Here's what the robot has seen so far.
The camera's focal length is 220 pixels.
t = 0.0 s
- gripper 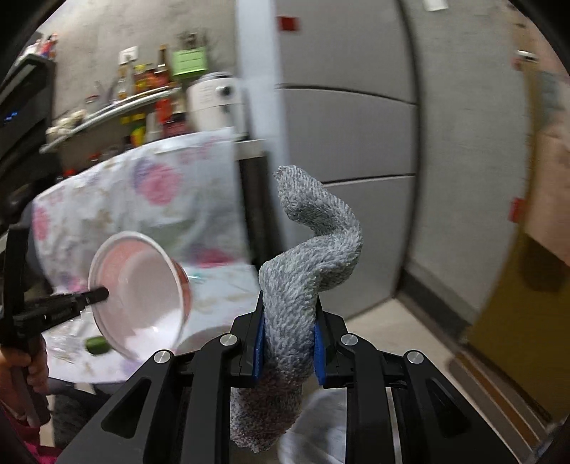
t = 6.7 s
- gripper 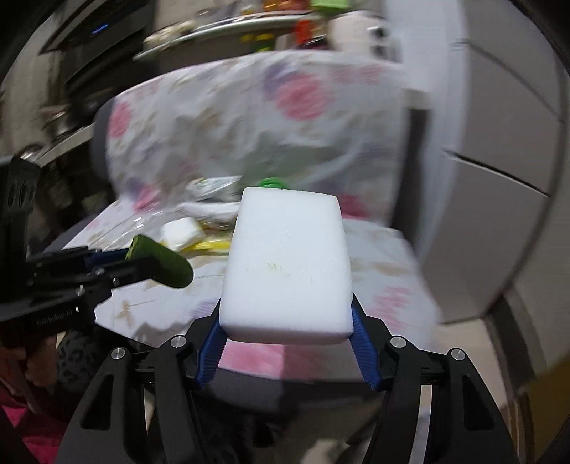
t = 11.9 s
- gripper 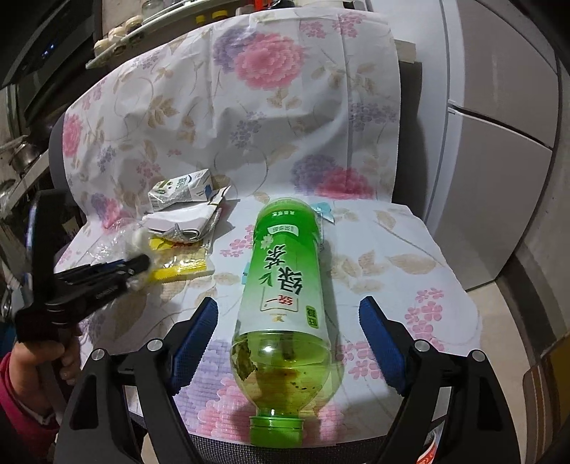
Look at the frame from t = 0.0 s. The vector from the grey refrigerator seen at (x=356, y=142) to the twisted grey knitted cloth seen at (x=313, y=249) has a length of 563 millimeters.
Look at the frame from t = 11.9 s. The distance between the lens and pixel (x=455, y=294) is 166 millimeters.
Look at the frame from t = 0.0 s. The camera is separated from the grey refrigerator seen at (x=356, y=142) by 558 millimeters.
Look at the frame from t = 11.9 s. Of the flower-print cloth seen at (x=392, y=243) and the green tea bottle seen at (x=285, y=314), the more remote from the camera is the flower-print cloth.
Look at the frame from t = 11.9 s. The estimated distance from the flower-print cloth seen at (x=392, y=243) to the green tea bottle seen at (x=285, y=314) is 176 millimeters.
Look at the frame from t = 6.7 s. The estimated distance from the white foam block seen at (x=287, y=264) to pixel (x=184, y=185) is 451 millimeters.
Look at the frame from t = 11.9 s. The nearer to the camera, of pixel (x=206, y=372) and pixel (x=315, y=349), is pixel (x=315, y=349).
